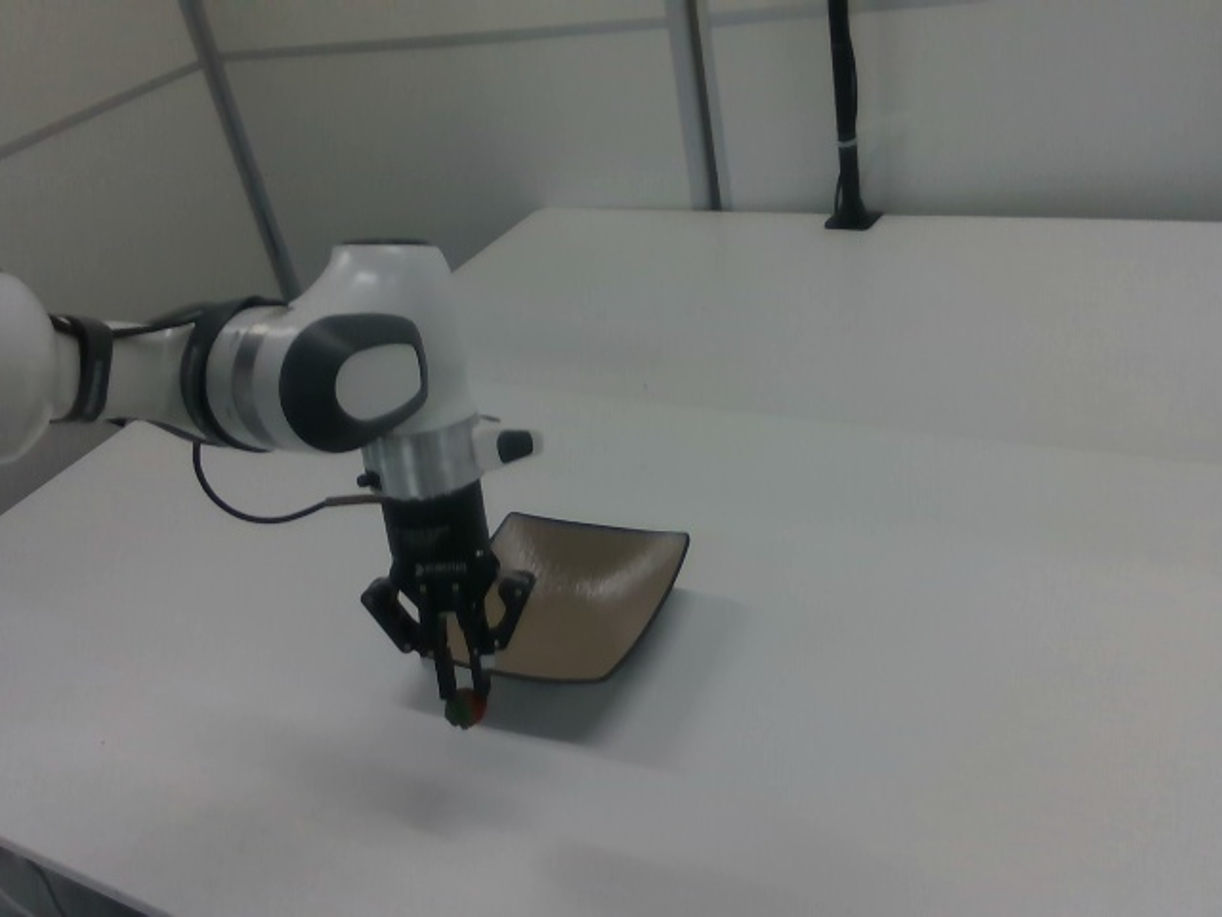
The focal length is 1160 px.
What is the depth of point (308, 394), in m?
0.704
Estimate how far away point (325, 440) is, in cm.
72.3
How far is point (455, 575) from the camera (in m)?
0.865
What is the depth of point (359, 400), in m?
0.723
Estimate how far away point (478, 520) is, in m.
0.849
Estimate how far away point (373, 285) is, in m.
0.754
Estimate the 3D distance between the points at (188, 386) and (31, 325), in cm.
19.6
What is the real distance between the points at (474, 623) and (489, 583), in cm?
3.4
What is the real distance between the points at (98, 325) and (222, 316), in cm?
7.8
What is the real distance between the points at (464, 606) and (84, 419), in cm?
29.6
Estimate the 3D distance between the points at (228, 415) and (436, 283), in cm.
16.2
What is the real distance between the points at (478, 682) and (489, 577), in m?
0.091
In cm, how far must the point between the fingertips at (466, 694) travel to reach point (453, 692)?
1.1
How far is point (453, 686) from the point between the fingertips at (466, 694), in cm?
1.2
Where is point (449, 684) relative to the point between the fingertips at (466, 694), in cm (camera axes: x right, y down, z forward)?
-1.2, -0.9, -0.9
